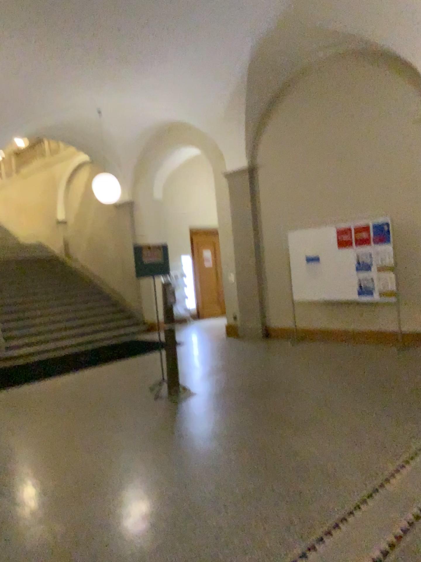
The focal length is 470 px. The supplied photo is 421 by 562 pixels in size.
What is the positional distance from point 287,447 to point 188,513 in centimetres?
110

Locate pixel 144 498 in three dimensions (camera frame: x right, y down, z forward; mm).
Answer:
(-413, 1423, 2986)

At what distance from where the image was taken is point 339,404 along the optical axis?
14.7ft

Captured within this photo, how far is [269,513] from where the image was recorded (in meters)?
2.69

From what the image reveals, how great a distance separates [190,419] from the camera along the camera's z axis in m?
4.43

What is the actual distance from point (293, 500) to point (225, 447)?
95 cm

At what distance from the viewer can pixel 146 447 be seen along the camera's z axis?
3.82 meters

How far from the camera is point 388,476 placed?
3043 mm

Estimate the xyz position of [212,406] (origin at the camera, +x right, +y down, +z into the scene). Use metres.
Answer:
(0.03, 1.34, 4.77)

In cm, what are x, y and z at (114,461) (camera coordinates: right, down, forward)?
(-74, 143, 361)

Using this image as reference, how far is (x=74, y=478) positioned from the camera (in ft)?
11.0

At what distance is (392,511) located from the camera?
2.65 m

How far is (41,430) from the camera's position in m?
4.43

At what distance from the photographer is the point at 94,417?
4.72m
